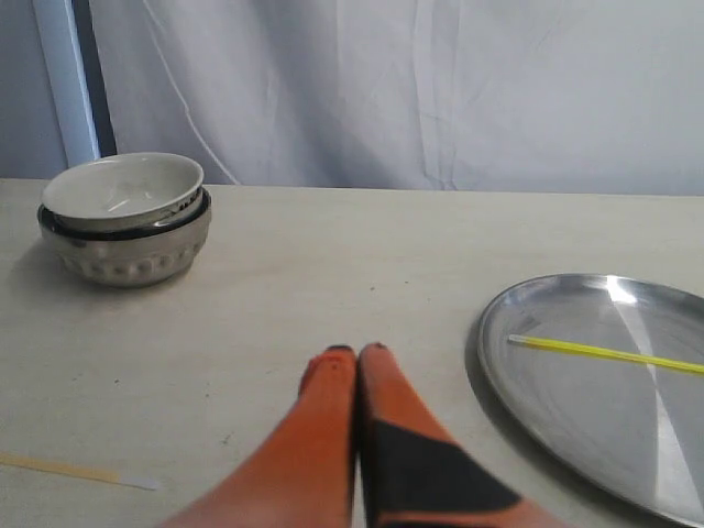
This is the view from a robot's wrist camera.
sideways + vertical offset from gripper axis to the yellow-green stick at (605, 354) Move 20.3 centimetres right and 16.9 centimetres down.
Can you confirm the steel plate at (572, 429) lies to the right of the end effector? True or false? True.
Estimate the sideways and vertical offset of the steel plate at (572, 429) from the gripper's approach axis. The gripper should go 14.8 centimetres right and 17.8 centimetres down.
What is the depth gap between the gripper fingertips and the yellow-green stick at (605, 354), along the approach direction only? Close to 27.8 centimetres.
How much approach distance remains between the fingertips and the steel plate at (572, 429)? About 20.0 centimetres.
